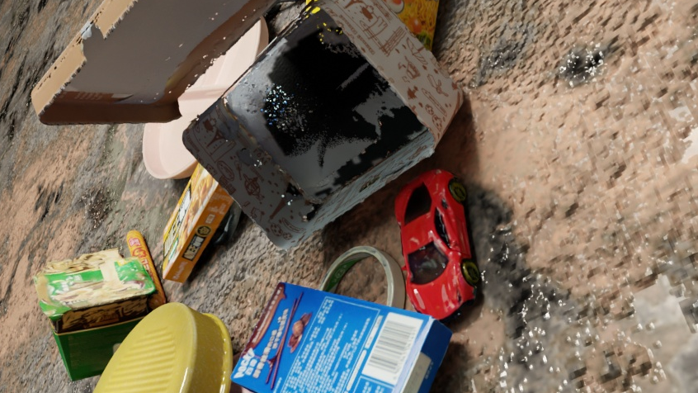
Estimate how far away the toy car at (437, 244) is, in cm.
50.5
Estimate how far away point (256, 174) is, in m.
0.732
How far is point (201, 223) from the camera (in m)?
0.767
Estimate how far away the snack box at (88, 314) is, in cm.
83.2
